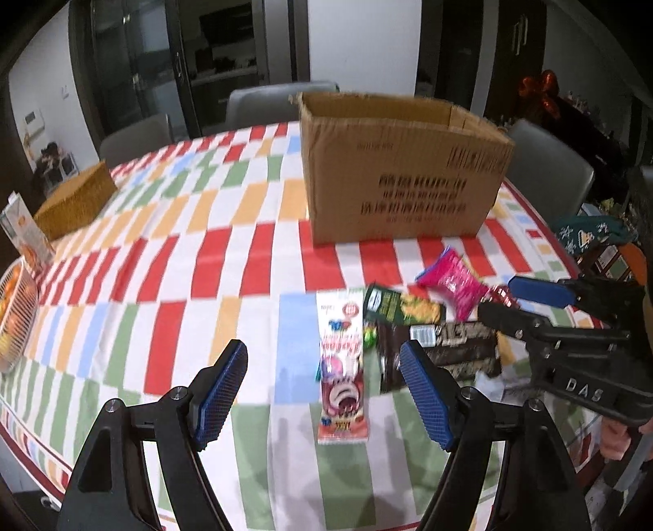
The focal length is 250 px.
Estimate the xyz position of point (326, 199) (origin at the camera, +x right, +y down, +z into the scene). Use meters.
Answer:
(0.003, -0.077, 0.240)

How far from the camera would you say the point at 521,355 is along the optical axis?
0.20 metres

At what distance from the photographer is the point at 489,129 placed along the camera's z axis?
0.735 feet

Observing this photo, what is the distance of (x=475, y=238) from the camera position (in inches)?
12.11

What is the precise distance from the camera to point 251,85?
2.38m

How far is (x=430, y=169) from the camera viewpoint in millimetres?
216

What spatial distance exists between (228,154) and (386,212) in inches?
16.52

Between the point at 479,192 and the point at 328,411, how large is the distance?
0.28 m

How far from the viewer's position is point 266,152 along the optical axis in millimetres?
476

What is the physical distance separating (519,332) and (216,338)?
248 millimetres

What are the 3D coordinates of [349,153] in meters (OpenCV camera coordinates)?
(0.023, -0.109, 0.200)

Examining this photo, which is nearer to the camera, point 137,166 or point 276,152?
point 276,152

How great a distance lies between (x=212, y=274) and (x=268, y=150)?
339mm

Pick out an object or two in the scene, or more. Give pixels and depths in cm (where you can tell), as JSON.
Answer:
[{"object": "dark green chips pack", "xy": [402, 309], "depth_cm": 23.1}, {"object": "open cardboard box", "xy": [400, 172], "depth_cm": 21.9}, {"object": "magenta pack", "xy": [453, 286], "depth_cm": 22.5}, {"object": "long pink-and-white pack", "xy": [342, 368], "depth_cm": 18.7}, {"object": "white fruit basket", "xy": [16, 311]}, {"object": "drink carton", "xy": [27, 233]}]

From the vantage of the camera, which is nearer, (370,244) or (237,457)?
(237,457)

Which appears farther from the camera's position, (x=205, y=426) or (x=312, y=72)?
(x=312, y=72)

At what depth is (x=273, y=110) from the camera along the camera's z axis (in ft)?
2.13

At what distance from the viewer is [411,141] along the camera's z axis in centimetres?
19.1
